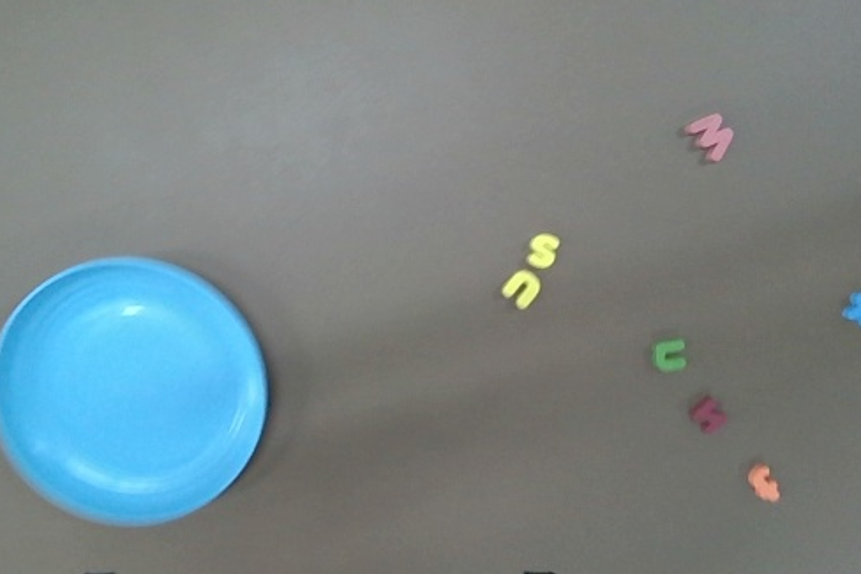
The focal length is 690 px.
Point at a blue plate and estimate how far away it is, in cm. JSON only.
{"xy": [126, 375], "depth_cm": 51.0}
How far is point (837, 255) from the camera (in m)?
0.535
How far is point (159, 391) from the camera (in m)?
0.513
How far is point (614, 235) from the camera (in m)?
0.522
